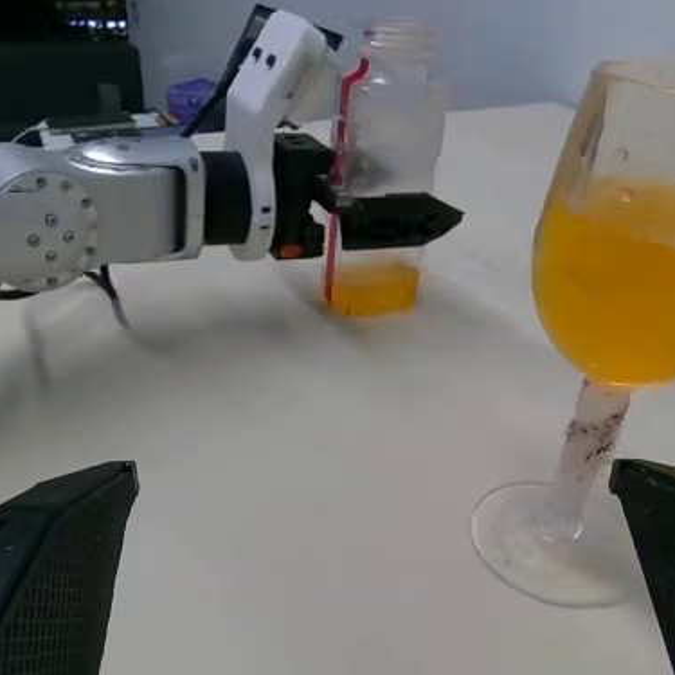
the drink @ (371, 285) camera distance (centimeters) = 41.3
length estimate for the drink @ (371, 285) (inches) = 2.2
